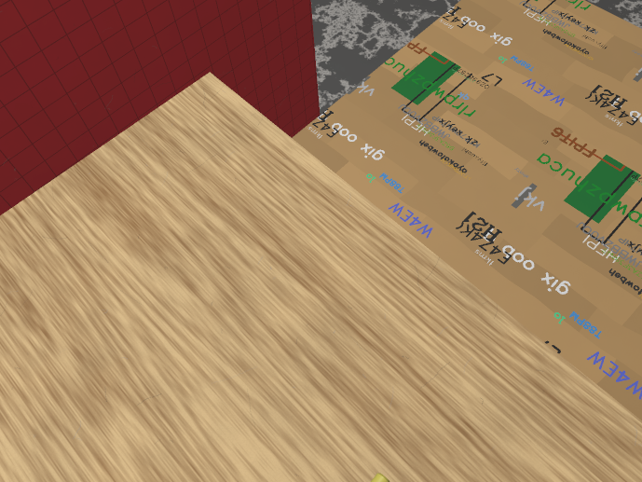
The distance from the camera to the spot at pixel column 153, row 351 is 38.4cm.
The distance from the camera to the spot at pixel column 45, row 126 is 64.7cm.
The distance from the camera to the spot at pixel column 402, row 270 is 40.3cm.
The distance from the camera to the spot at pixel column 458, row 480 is 33.7cm.
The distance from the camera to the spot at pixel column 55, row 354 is 38.7cm.
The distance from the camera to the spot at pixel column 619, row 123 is 45.6cm.
